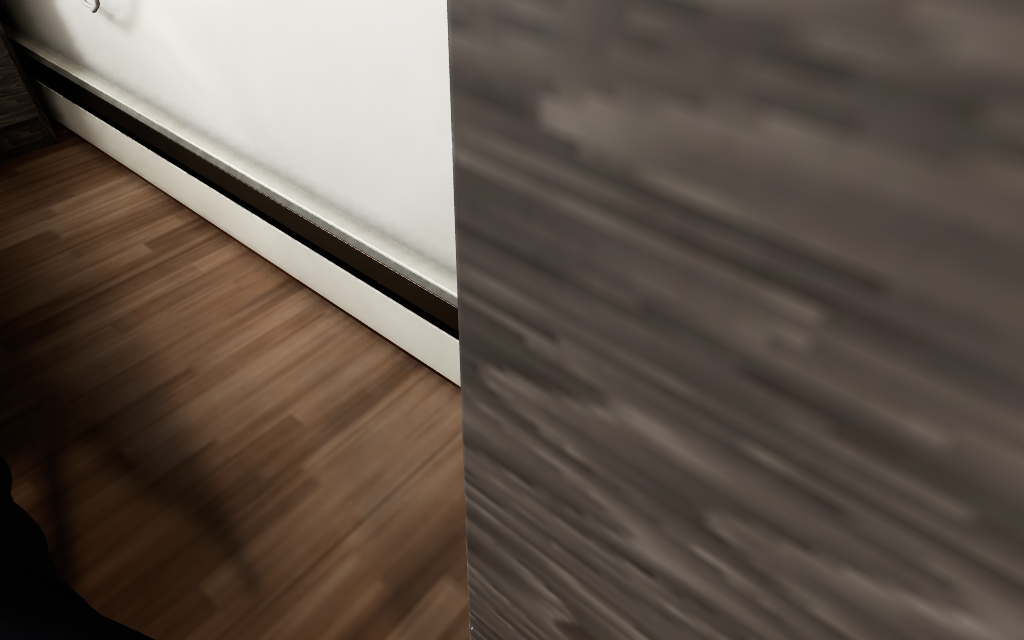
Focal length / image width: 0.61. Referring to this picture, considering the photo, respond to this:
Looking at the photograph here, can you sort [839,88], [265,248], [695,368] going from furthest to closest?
[265,248]
[695,368]
[839,88]

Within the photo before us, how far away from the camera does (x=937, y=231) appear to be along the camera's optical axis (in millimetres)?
62

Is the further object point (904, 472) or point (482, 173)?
point (482, 173)

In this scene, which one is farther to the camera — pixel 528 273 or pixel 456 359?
pixel 456 359

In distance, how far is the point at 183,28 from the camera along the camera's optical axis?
3.785 feet

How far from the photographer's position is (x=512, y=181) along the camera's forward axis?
0.314 feet

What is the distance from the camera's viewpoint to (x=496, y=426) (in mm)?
138

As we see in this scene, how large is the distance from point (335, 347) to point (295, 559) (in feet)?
1.333

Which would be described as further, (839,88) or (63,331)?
(63,331)

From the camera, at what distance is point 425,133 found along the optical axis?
34.80 inches

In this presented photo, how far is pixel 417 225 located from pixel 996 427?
38.50 inches

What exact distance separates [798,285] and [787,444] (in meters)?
0.026

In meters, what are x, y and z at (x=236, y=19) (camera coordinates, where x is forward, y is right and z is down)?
(1.031, -0.444, -0.485)

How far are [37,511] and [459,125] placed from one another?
1098 millimetres

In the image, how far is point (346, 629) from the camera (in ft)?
2.650

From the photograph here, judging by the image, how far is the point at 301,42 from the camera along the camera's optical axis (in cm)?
95.4

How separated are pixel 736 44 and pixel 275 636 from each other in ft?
2.970

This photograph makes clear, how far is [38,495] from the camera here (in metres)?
0.932

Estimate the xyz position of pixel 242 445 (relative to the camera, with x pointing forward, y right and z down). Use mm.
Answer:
(1006, -424, 197)

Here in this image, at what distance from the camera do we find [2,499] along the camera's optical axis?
2.040 ft

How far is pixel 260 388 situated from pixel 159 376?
18.1cm

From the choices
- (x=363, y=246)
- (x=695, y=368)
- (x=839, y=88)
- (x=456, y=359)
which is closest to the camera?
(x=839, y=88)

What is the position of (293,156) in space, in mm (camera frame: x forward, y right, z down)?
(1144, -391, -292)
